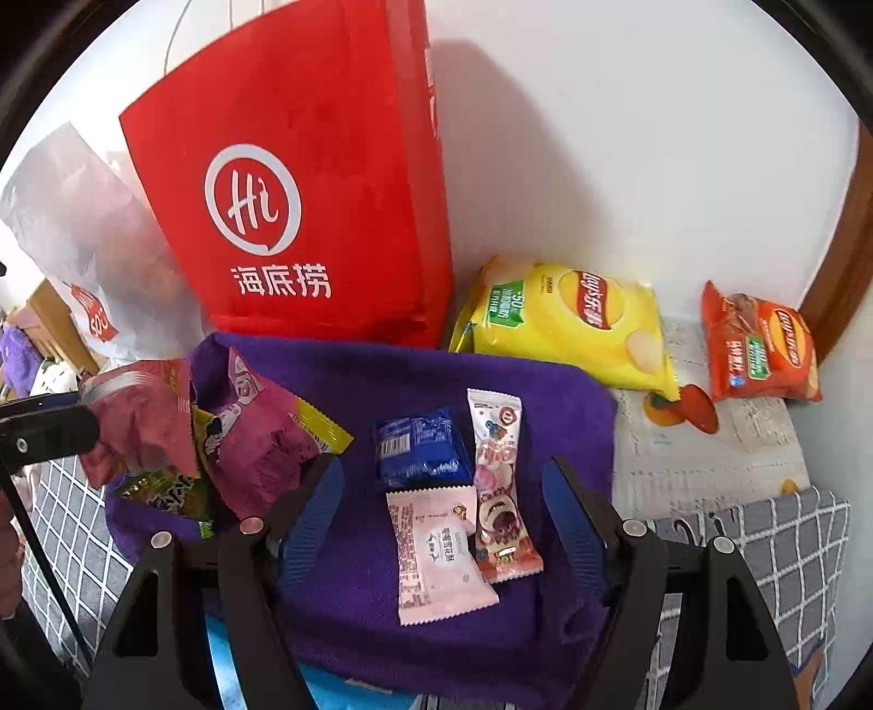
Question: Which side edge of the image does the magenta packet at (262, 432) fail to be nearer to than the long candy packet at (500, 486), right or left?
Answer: right

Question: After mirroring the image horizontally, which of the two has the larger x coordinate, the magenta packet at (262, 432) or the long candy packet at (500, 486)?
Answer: the magenta packet

